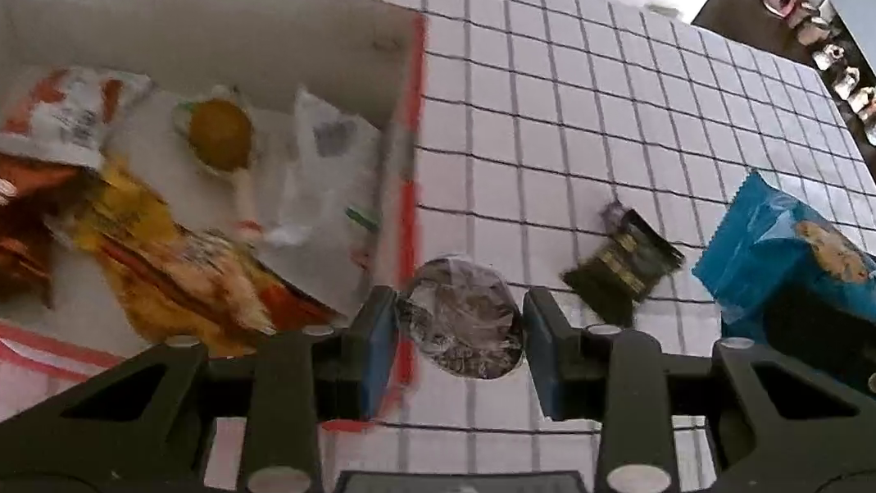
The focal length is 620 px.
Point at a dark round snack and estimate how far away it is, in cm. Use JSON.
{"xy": [463, 326], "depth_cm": 12.8}
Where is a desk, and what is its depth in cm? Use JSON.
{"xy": [631, 117], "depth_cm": 50.0}
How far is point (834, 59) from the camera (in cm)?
219.9
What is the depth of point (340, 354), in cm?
9.8
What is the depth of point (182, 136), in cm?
35.2
